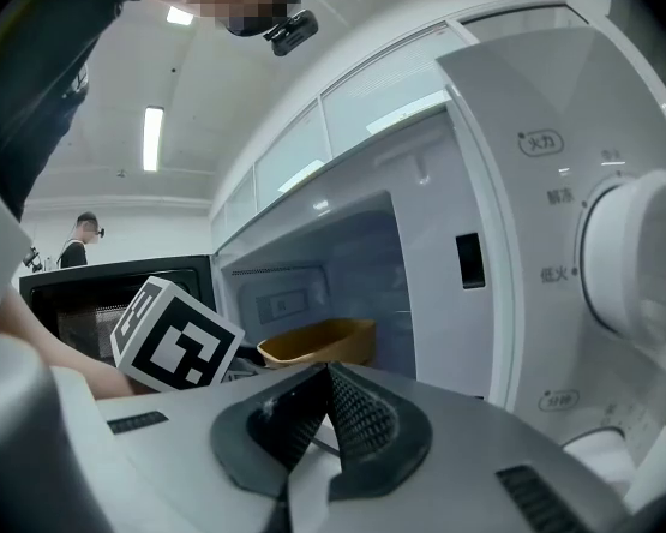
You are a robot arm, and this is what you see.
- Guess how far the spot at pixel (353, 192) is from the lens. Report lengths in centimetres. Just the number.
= 10.0
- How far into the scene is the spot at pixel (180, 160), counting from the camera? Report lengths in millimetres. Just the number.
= 2404
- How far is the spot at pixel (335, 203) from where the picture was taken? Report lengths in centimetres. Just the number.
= 10.9
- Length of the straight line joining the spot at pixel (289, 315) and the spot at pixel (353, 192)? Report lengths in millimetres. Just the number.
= 333
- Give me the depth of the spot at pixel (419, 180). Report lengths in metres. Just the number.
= 0.078
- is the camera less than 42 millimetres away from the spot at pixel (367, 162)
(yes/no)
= no
